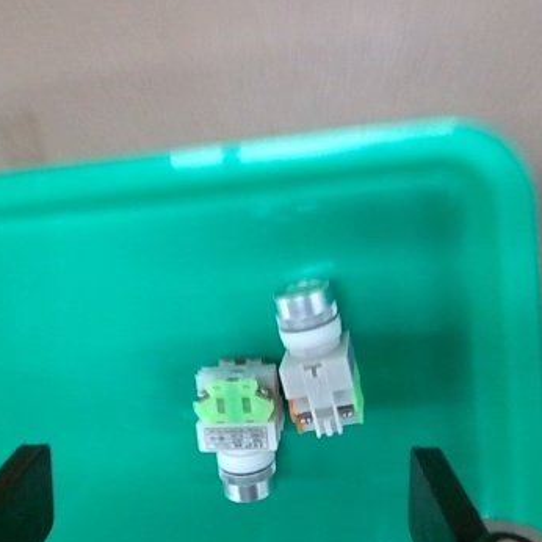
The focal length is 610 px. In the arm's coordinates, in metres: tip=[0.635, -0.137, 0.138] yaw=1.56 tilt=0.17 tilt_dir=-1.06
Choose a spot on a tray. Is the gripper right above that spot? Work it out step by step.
Tray: at (2, 320)
Where the gripper would land: (287, 321)
Error right in the image ≈ -0.157 m
Error up in the image ≈ -0.011 m
Image right, in the arm's axes = (cos(yaw), sin(yaw)) = (cos(1.56), sin(1.56)) = (0.011, 1.000)
Image up, in the arm's axes = (-sin(yaw), cos(yaw)) = (-1.000, 0.011)
Move = error right × image right + error up × image up = -0.157 × (0.011, 1.000) + (-0.011) × (-1.000, 0.011) = (0.009, -0.157) m
Goal = tip + move = (0.635, -0.137) + (0.009, -0.157) = (0.644, -0.294) m
Distance to move = √(0.009² + (-0.157)²) = 0.157 m
Lined up (within 0.02 m)? 0.157 ≥ 0.02, so no
